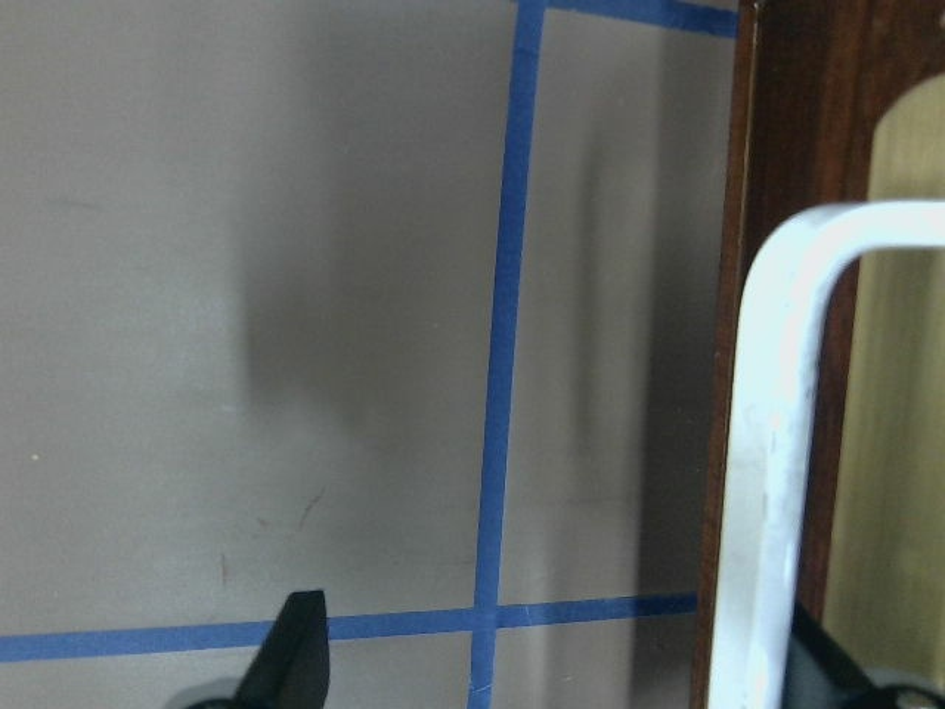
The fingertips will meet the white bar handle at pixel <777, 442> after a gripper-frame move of 4.5 cm right, 4.4 cm up and 2.4 cm back.
